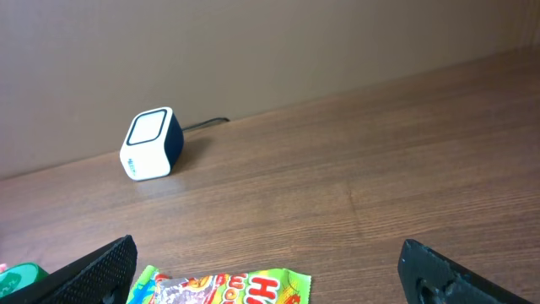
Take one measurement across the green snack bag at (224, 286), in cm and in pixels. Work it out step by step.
Actual span ≈ 14.5 cm
Edge pixels: (159, 286), (310, 286)
Span in the image = 310 - 159 = 151 px
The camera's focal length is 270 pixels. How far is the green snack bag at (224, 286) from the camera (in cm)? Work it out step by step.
Depth = focal length × actual span / span in the image = 270 × 14.5 / 151 = 25.9 cm
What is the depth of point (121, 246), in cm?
8.6
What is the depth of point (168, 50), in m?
0.543
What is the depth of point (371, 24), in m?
0.519
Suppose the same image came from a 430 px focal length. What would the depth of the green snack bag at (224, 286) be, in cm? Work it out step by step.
Depth = focal length × actual span / span in the image = 430 × 14.5 / 151 = 41.3 cm
